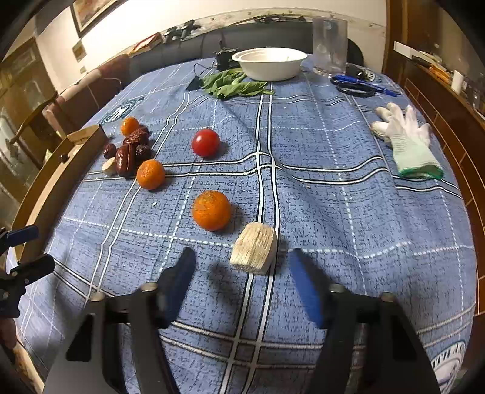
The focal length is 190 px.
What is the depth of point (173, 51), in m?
0.961
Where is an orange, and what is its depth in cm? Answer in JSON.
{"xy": [211, 210], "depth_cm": 13.0}
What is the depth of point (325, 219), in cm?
12.8
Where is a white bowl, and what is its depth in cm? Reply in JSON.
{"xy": [269, 63], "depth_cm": 24.2}
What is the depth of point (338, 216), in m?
0.136
